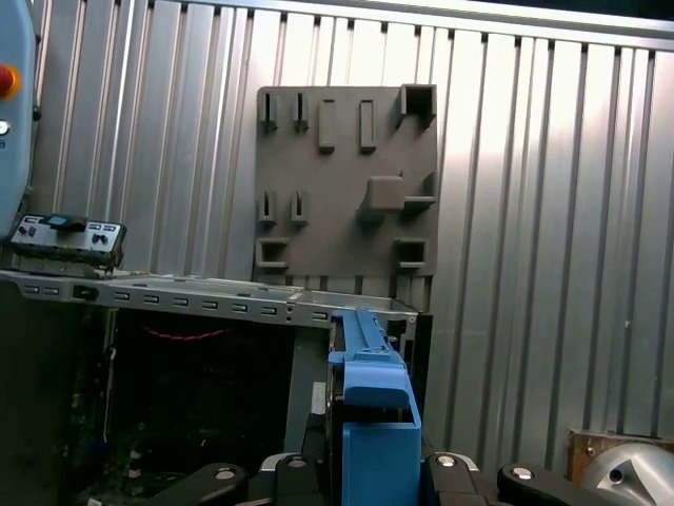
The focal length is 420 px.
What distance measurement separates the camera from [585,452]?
466 millimetres

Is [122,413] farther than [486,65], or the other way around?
[486,65]

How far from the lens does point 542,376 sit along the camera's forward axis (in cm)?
48.0

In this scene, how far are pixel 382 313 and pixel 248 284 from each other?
0.627ft

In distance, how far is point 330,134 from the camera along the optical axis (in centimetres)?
46.7

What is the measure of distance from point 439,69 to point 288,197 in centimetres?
23.5

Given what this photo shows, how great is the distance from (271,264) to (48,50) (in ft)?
1.237

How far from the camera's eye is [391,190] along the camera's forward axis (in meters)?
0.337

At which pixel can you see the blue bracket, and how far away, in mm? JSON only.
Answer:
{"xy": [374, 428], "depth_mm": 107}

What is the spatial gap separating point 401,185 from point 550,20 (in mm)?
334

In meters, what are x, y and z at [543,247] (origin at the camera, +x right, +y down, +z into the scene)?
(0.242, -0.013, 0.484)

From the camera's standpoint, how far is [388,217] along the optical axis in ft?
1.558

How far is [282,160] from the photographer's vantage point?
47.6 centimetres

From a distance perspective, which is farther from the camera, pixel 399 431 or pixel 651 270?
pixel 651 270

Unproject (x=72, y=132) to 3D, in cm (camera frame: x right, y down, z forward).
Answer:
(-31.2, -14.8, 48.5)

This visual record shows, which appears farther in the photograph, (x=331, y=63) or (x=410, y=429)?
(x=331, y=63)

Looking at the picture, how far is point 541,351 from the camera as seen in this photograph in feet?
1.577

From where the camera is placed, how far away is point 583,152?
0.487 meters
